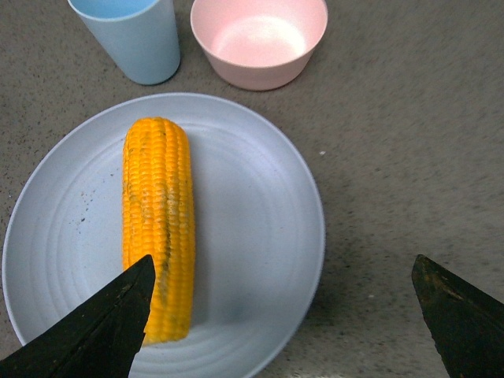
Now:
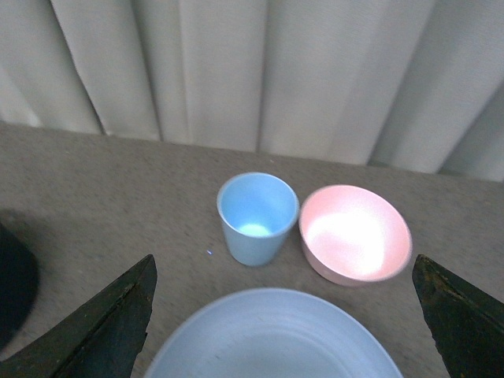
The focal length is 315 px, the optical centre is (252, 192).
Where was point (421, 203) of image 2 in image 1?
out of view
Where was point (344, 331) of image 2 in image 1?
[247, 129]
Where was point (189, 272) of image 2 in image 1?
[80, 102]
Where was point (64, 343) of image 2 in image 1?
on the gripper
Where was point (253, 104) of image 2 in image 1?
out of view
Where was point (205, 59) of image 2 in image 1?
out of view
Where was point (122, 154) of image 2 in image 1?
out of view
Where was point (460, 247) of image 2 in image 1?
[403, 37]
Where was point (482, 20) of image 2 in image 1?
out of view
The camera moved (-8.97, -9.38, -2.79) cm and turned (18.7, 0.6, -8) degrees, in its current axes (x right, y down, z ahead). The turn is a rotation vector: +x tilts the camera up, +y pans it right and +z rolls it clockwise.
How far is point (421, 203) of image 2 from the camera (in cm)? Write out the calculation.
In image 1: out of view, so can't triangulate
Estimated depth ≈ 42.3 cm
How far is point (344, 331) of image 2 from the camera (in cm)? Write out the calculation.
In image 1: (247, 129)
Lens distortion: small
Corrected for the turn = (247, 129) rotated by (-18.7, -0.6, 8) degrees = (245, 232)
Parallax in x = 245 − 344 = -99 px
Pixels from centre = 245 − 252 = -7 px
Depth = (focal length × move right − pixels from centre × move ahead) / parallax = (315 × (-8.97) − (-7) × (-2.79)) / (-99) = (-2825.55 − 19.53) / (-99) = -2845.08 / (-99) = 28.7 cm
